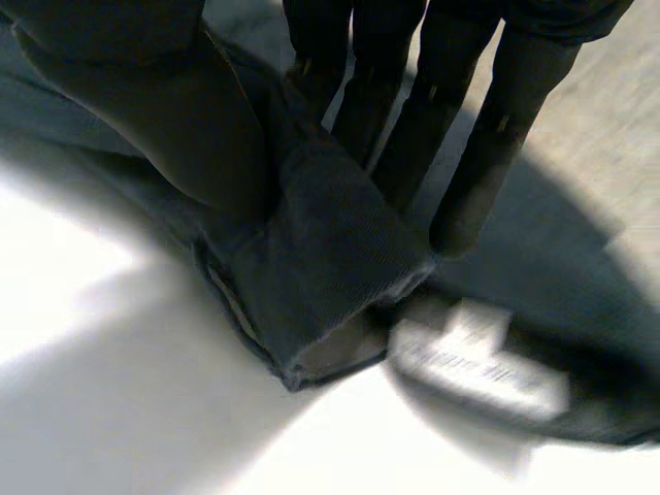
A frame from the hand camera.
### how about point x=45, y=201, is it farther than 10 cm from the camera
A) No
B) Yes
B

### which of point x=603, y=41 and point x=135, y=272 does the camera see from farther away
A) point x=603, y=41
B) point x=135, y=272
A

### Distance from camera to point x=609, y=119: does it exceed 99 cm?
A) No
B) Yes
A

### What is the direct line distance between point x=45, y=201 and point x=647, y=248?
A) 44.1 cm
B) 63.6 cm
B

